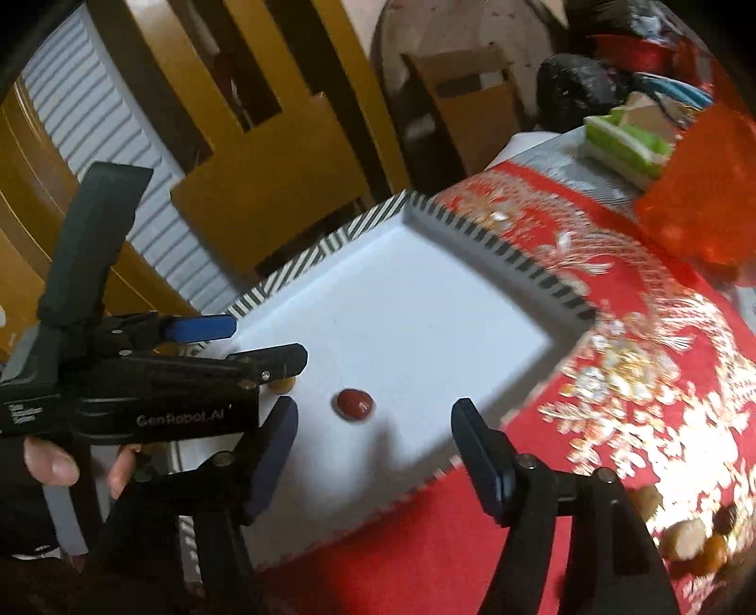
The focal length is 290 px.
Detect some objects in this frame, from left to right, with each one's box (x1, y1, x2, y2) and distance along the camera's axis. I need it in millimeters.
wooden chair: [172, 94, 369, 283]; 545 mm
red date: [335, 388, 375, 421]; 188 mm
wooden chair: [403, 45, 521, 176]; 602 mm

